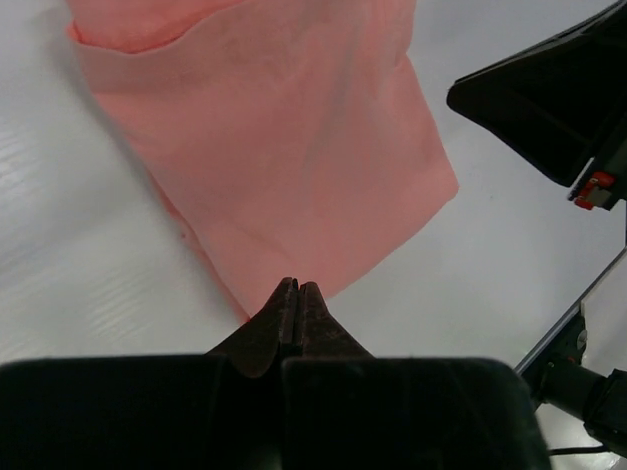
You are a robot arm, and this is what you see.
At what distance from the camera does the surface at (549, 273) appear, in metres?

The camera is 0.476 metres from the surface at (549, 273).

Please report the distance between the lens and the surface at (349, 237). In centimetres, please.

I'd estimate 27.0 centimetres.

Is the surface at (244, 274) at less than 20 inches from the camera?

yes

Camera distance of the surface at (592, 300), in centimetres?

It's about 55.5 centimetres away.

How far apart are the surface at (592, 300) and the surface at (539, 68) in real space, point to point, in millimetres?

Somewhere around 521 millimetres.

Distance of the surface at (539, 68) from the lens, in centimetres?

The camera is 16.7 centimetres from the surface at (539, 68).

